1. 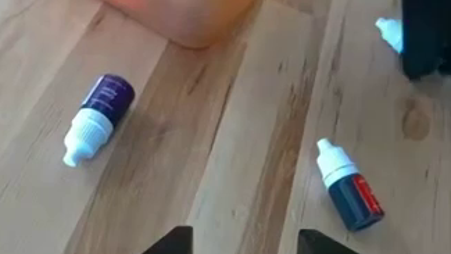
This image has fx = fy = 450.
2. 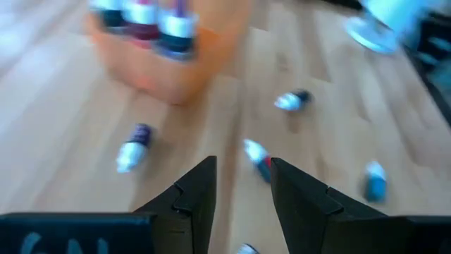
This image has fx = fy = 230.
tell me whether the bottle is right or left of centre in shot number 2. left
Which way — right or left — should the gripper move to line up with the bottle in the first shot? left
